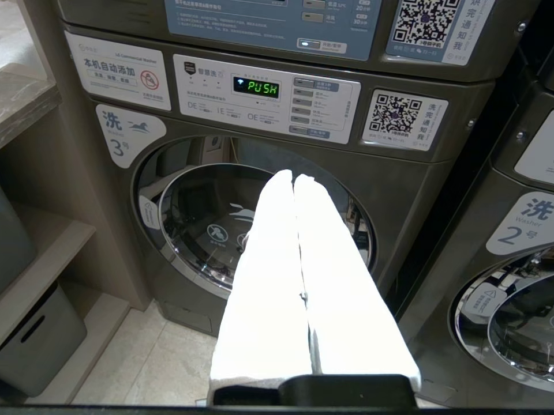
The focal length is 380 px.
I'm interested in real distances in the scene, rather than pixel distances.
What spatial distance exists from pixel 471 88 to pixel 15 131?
70.7 centimetres

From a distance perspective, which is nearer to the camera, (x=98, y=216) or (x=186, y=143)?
(x=186, y=143)

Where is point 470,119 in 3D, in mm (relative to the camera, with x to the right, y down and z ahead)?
(271, -124, 548)

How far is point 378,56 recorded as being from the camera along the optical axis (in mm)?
494

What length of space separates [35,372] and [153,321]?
371 millimetres

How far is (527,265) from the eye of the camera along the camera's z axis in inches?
26.81

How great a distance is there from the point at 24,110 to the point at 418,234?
2.605ft

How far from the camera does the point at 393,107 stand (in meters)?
0.543

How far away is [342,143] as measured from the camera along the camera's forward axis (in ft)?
1.964

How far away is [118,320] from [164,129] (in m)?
0.836

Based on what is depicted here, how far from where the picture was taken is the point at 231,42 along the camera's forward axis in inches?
20.26

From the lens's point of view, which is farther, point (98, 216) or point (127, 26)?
point (98, 216)

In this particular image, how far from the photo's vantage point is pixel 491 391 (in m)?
0.990

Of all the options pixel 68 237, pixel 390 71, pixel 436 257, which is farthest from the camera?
pixel 68 237

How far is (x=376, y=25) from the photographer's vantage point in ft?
1.531

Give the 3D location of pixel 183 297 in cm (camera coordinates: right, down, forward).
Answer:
(-27.9, 26.6, 109.7)

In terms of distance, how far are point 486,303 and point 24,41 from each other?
106.6 centimetres

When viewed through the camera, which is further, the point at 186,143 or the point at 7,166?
the point at 7,166

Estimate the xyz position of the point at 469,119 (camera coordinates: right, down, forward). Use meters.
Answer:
(0.270, -0.125, 0.548)

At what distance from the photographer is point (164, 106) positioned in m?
0.621

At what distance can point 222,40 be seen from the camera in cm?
51.5

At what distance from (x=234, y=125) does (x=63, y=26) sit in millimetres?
301

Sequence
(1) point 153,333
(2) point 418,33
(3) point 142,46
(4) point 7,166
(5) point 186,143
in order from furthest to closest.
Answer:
(1) point 153,333
(4) point 7,166
(5) point 186,143
(3) point 142,46
(2) point 418,33
